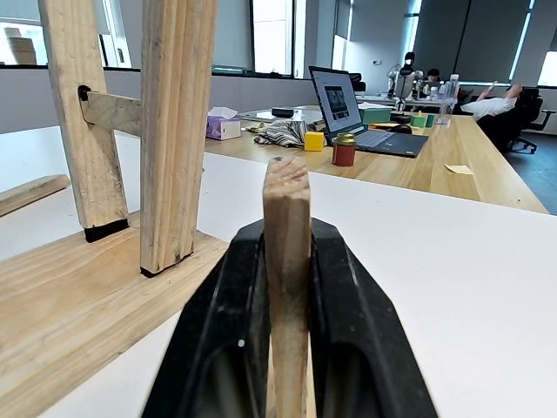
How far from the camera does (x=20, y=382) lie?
13.5cm

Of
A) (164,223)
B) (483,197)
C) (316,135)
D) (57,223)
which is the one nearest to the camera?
(164,223)

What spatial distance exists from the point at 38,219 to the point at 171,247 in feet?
0.692

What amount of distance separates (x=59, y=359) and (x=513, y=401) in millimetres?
250

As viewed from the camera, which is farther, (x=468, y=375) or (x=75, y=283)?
(x=75, y=283)

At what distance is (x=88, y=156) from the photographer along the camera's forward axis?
0.227 m

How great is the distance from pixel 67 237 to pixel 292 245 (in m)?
0.282

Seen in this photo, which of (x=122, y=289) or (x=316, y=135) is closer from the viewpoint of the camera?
(x=122, y=289)

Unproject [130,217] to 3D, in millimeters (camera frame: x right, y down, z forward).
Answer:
(-169, -1, 291)

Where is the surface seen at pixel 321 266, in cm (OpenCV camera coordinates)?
(0.9, 1.2, 6.5)

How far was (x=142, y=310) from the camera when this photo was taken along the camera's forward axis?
0.180m

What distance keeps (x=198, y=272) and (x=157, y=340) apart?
2.43 inches

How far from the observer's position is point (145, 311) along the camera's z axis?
18.0cm

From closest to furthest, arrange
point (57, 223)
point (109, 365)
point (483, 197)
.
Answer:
point (109, 365)
point (57, 223)
point (483, 197)

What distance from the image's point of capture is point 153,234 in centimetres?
19.3

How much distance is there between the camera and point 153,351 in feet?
0.511

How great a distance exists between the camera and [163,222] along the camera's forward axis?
19.3cm

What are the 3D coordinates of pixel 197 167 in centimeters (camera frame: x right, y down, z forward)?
(-6.4, -3.8, 19.7)

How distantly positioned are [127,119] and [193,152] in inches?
2.15

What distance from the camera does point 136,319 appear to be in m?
0.174

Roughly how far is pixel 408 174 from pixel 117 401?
1.713 feet

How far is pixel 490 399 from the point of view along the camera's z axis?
13.9cm

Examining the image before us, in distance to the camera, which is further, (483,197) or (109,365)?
(483,197)
